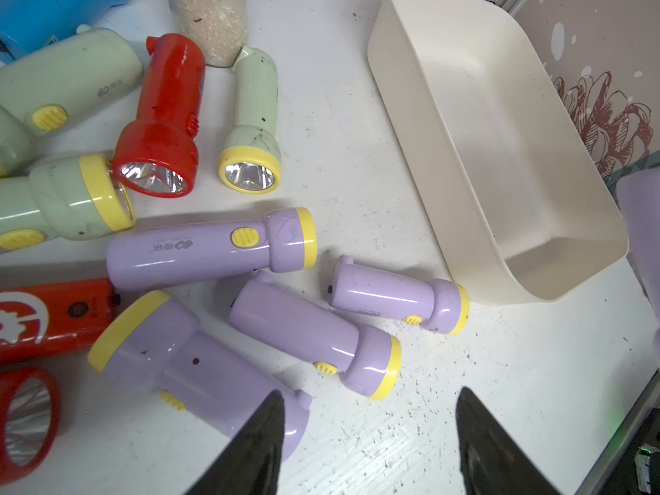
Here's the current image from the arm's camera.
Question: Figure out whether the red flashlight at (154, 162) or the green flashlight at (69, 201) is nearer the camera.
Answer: green flashlight

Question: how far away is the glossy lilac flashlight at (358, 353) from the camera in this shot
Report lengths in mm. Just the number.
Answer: 194

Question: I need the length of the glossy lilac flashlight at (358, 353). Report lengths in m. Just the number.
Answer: 0.12

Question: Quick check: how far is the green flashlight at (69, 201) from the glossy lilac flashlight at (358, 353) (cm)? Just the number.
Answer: 19

